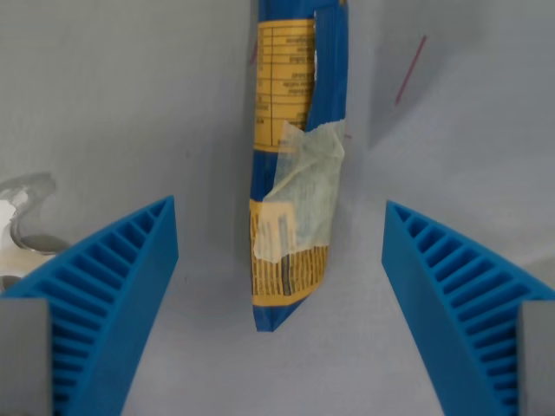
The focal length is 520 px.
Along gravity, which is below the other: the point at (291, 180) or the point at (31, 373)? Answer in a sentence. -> The one that's lower is the point at (291, 180).
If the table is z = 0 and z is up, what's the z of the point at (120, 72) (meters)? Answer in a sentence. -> Measured up from the table, the point at (120, 72) is at 0.000 m.
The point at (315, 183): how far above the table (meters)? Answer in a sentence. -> Measured up from the table, the point at (315, 183) is at 0.027 m.
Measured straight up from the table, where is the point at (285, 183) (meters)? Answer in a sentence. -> The point at (285, 183) is 0.030 m above the table.
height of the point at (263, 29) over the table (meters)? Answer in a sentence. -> Measured up from the table, the point at (263, 29) is at 0.021 m.
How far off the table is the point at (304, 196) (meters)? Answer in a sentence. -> Relative to the table, the height of the point at (304, 196) is 0.029 m.
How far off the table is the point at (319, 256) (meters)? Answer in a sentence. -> Measured up from the table, the point at (319, 256) is at 0.022 m.
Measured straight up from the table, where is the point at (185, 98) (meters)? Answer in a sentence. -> Measured up from the table, the point at (185, 98) is at 0.000 m.
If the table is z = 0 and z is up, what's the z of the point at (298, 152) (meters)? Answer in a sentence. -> Measured up from the table, the point at (298, 152) is at 0.032 m.
